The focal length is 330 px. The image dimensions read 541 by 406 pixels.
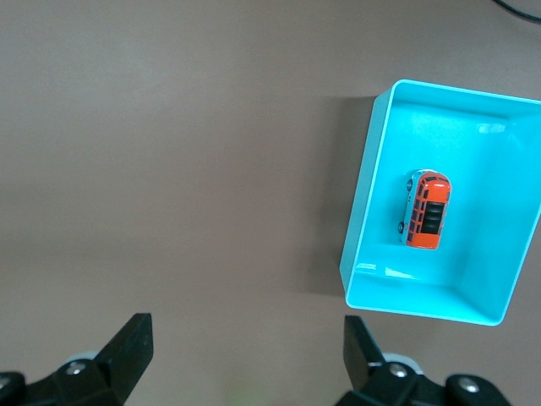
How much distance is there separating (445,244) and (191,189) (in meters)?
0.44

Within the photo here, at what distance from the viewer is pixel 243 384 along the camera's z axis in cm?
62.2

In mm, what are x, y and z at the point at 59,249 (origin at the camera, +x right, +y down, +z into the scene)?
(-368, 79, 560)

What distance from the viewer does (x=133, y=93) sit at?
0.50 m

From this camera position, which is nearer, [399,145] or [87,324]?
[399,145]

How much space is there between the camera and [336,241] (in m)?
0.56

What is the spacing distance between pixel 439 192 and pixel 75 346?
2.254 ft

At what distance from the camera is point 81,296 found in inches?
22.83

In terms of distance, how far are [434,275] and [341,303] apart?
170 millimetres

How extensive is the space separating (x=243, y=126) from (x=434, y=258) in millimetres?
395

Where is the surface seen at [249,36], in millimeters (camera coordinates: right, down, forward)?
(-34, -250, 486)

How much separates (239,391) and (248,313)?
0.17 meters

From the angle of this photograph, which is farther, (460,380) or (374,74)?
(374,74)

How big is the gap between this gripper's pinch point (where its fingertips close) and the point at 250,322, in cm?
45.6

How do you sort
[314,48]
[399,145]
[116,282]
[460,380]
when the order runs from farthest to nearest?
[116,282]
[399,145]
[314,48]
[460,380]

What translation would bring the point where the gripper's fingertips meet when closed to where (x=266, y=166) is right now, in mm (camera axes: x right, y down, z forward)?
(1, -121, 366)

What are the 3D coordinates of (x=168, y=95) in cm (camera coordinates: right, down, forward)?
(-16.1, -16.9, 50.5)

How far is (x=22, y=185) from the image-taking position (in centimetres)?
53.5

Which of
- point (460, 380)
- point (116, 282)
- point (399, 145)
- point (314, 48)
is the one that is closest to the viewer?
point (460, 380)

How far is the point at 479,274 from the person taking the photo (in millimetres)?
521

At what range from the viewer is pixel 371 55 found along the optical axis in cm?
49.3

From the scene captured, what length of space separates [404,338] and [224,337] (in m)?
0.33

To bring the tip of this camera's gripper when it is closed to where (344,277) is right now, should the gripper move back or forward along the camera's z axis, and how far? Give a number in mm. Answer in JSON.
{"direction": "forward", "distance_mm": 348}

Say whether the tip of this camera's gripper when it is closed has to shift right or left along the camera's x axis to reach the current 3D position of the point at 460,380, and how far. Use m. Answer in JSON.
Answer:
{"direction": "right", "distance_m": 0.068}

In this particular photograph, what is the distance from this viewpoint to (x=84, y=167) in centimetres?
52.9

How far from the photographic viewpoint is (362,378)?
11.8cm

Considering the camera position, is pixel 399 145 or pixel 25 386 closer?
pixel 25 386
